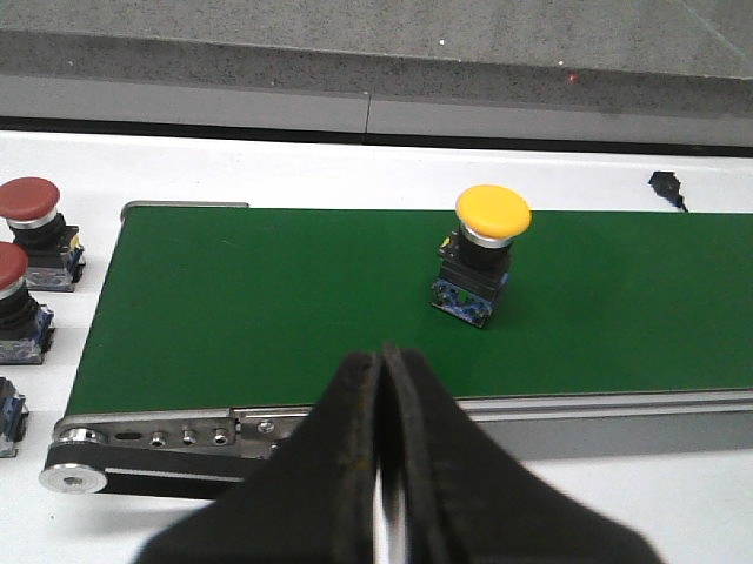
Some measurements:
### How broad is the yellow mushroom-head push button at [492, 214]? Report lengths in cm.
roughly 3.8 cm

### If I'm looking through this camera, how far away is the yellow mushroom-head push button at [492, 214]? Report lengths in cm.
roughly 30.2 cm

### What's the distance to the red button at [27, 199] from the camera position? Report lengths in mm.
roughly 359 mm

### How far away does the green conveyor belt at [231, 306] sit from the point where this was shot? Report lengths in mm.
roughly 327 mm

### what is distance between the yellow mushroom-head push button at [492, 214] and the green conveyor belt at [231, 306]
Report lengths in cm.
roughly 15.3 cm

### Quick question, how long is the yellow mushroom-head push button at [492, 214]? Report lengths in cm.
roughly 7.8 cm

